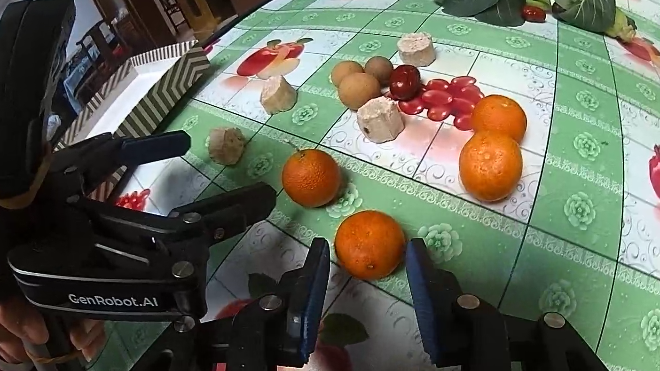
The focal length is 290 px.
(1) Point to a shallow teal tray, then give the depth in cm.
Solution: I can't answer that: there isn't a shallow teal tray in the photo.
